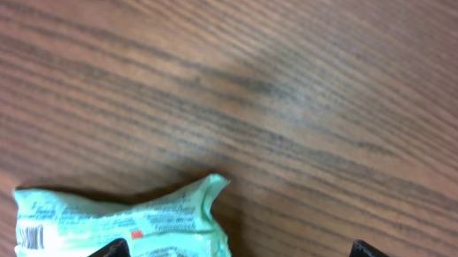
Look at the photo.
Operator: If the gripper needs to retreat from the teal packet seen at <69, 223>, does it go left or right from the camera's viewpoint?
Robot: Right.
Operator: Should a stitched panorama frame go on the left or right edge to reveal more space on the side of the gripper opposite the teal packet seen at <69, 223>?
Robot: Right.
